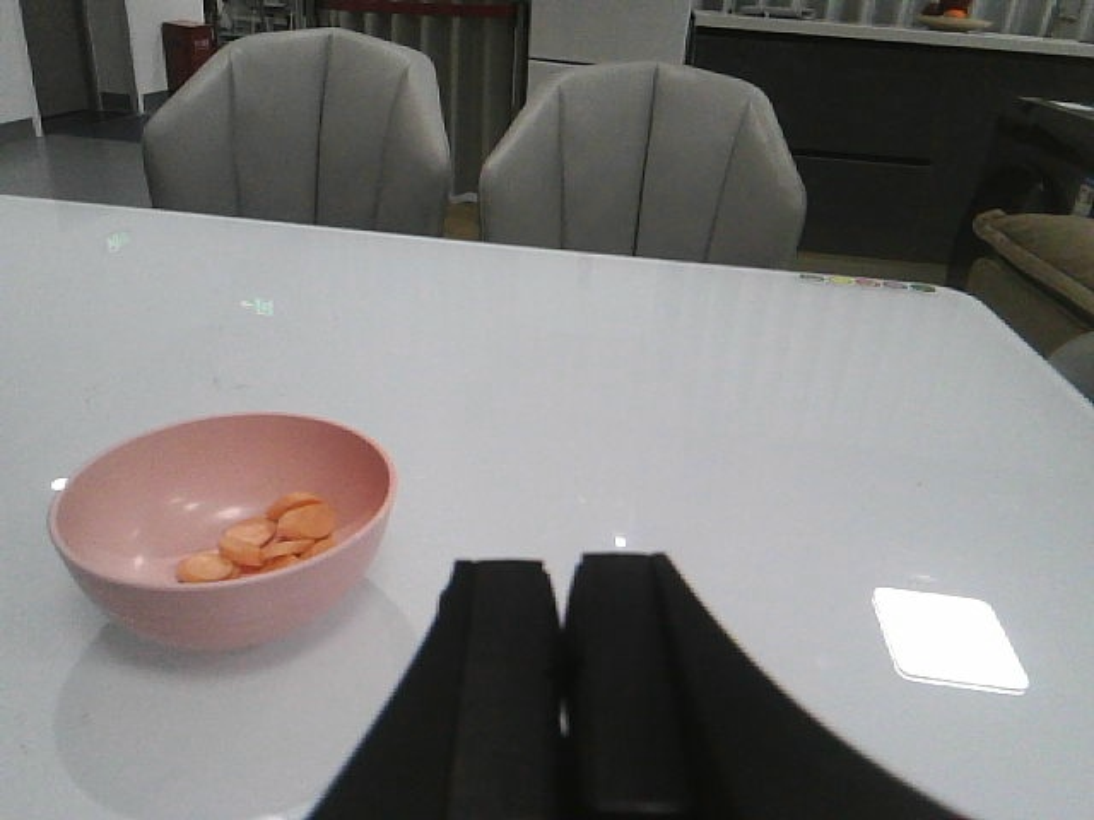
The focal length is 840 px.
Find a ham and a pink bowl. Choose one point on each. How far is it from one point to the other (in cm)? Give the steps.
Ham: at (262, 538), depth ≈ 38.7 cm
Pink bowl: at (120, 590), depth ≈ 29.9 cm
Offset across the image ≈ 2.1 cm
Depth offset = 38.7 - 29.9 = 8.8 cm
Distance = √(offset across the image² + depth offset²) = √(2.1² + 8.8²) = 9.0 cm
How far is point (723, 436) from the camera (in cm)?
56.0
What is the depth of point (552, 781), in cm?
7.2
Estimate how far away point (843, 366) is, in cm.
68.6
